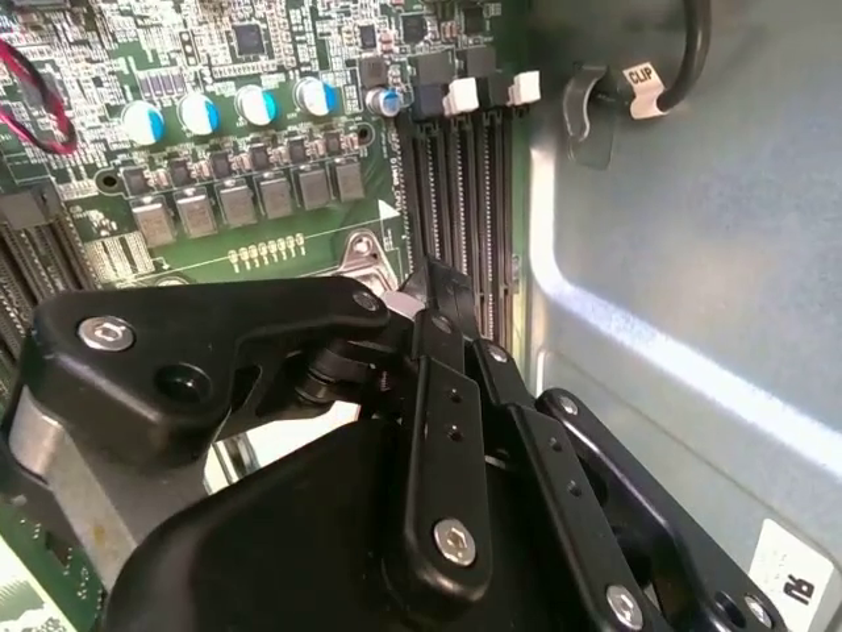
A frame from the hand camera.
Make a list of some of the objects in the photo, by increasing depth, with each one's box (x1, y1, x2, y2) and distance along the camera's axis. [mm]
black cable: [656, 0, 712, 112], 107 mm
red black wire: [0, 40, 78, 154], 110 mm
blue silver capacitor: [121, 100, 164, 146], 116 mm
blue silver capacitor: [178, 92, 220, 136], 120 mm
black memory slot: [0, 225, 55, 302], 121 mm
black memory slot: [22, 225, 78, 294], 122 mm
blue silver capacitor: [235, 86, 279, 126], 125 mm
black memory slot: [45, 215, 97, 290], 126 mm
blue silver capacitor: [295, 76, 338, 117], 130 mm
green circuit board: [0, 0, 528, 632], 131 mm
blue silver capacitor: [366, 88, 404, 118], 138 mm
black memory slot: [416, 129, 443, 259], 157 mm
black memory slot: [428, 126, 458, 265], 158 mm
black memory slot: [397, 113, 433, 262], 161 mm
black memory slot: [485, 111, 513, 349], 170 mm

